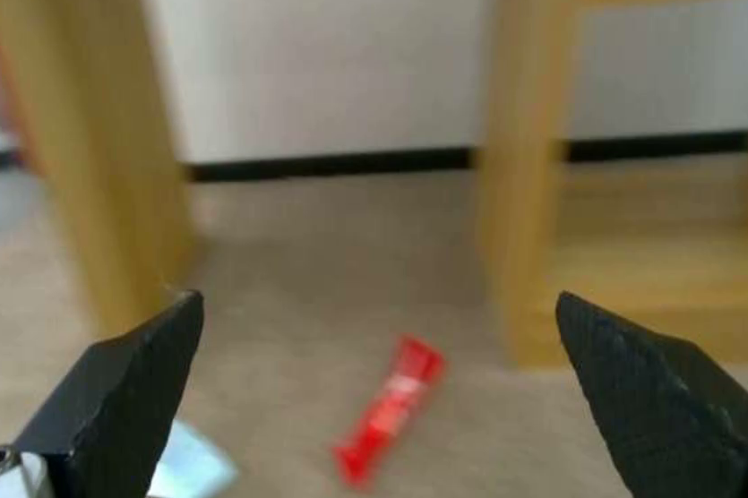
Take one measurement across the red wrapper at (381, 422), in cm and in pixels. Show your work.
Real size ≈ 22.5 cm
Edges: (346, 481), (428, 345)
Size in pixels = √((428 − 346)² + (481 − 345)²) = 159 px
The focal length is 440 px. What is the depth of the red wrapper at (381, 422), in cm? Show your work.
Distance from the camera = focal length × real size ÷ size in pixels = 440 × 22.5 ÷ 159 = 62.3 cm
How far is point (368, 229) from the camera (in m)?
1.03
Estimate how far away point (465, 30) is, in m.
1.09
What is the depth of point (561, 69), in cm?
50.4
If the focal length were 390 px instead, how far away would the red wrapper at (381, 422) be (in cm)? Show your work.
Distance from the camera = focal length × real size ÷ size in pixels = 390 × 22.5 ÷ 159 = 55.2 cm
